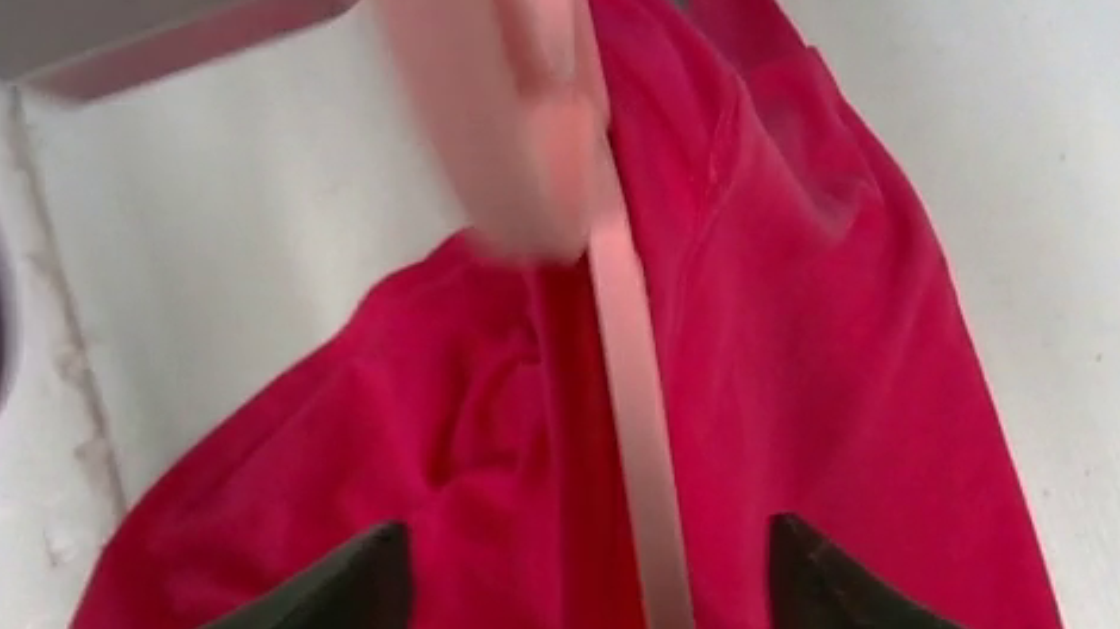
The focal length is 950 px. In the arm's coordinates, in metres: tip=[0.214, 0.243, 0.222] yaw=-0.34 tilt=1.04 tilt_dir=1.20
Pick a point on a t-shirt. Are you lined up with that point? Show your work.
T-shirt: pixel (392, 439)
Spot straight below the gripper: (587, 557)
Error right in the picture: about -0.070 m
Error up in the picture: about 0.043 m
Picture right, in the arm's axes = (cos(yaw), sin(yaw)) = (cos(-0.34), sin(-0.34)) = (0.943, -0.333)
Picture up, in the arm's axes = (-sin(yaw), cos(yaw)) = (0.333, 0.943)
Move = error right * picture right + error up * picture up = -0.070 * (0.943, -0.333) + 0.043 * (0.333, 0.943) = (-0.052, 0.064) m
New position = tip + move = (0.214, 0.243) + (-0.052, 0.064) = (0.162, 0.307) m
Length of the move = sqrt((-0.052)^2 + 0.064^2) = 0.082 m
Lined up (within 0.02 m)? 0.082 >= 0.02, so no
